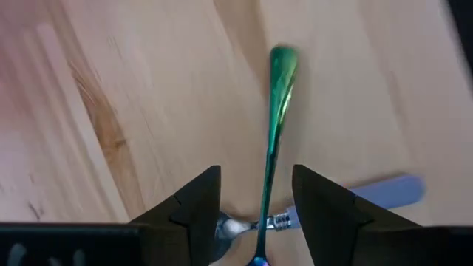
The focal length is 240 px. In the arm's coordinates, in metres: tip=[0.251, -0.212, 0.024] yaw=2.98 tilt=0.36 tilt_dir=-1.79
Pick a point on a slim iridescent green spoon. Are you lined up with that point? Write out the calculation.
Slim iridescent green spoon: pixel (283, 56)
Going straight down, the gripper lands at: (254, 167)
Error right in the picture ~ 0.018 m
Error up in the picture ~ 0.066 m
Picture right, in the arm's axes = (cos(yaw), sin(yaw)) = (cos(2.98), sin(2.98)) = (-0.987, 0.161)
Picture up, in the arm's axes = (-sin(yaw), cos(yaw)) = (-0.161, -0.987)
Move = error right * picture right + error up * picture up = 0.018 * (-0.987, 0.161) + 0.066 * (-0.161, -0.987) = (-0.028, -0.062) m
Target = tip + move = (0.251, -0.212) + (-0.028, -0.062) = (0.223, -0.274) m
Distance to move = sqrt((-0.028)**2 + (-0.062)**2) = 0.068 m
Lined up (within 0.02 m)? 0.068 >= 0.02, so no
